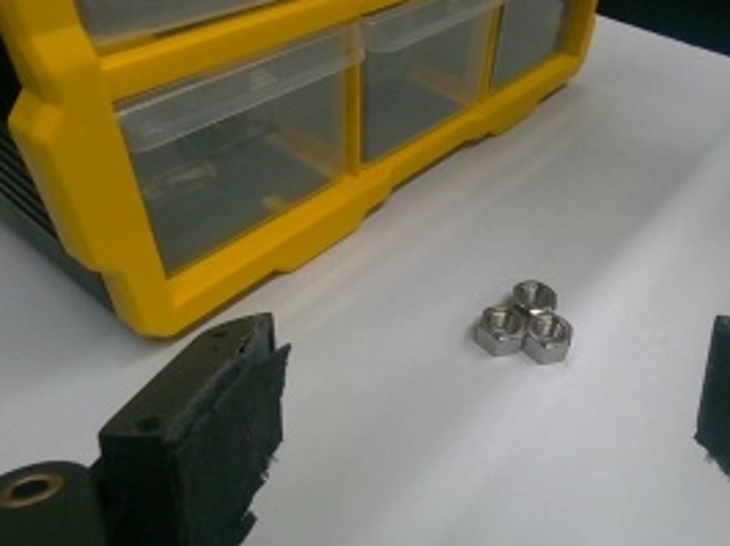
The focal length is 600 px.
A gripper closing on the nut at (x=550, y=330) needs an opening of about 19 mm.
